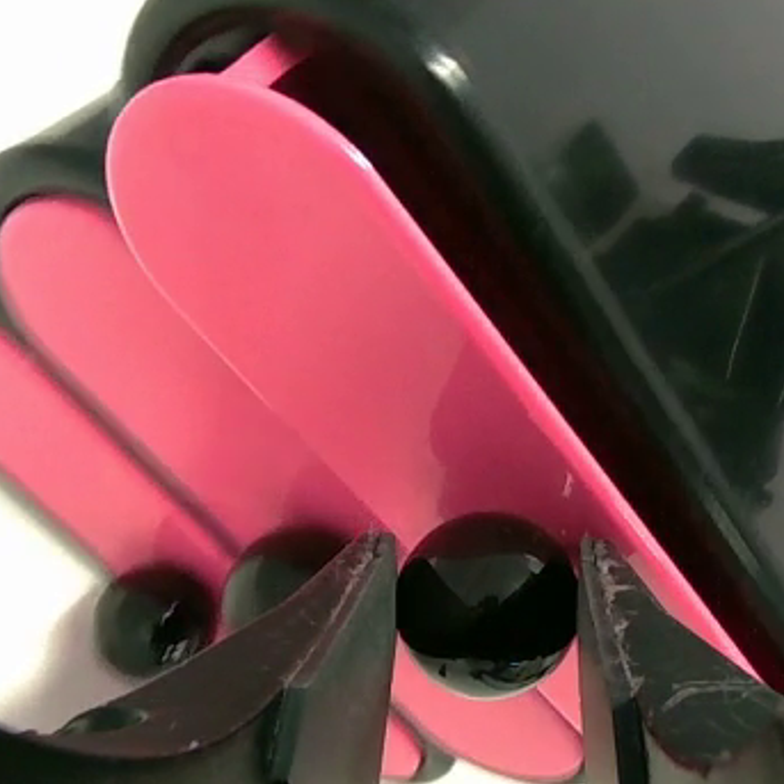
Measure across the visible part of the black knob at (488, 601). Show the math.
True size ≈ 2.9 cm
Opposite edges: (488, 515), (488, 696)
Apparent size = 696 − 515 = 181 px
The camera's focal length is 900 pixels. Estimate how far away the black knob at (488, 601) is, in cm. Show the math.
Distance = focal length × true size / apparent size = 900 × 2.9 / 181 = 14.4 cm
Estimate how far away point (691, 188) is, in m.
0.167
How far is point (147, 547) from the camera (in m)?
0.222
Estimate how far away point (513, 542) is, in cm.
14.4
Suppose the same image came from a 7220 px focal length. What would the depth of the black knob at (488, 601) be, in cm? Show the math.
Distance = focal length × true size / apparent size = 7220 × 2.9 / 181 = 115.7 cm
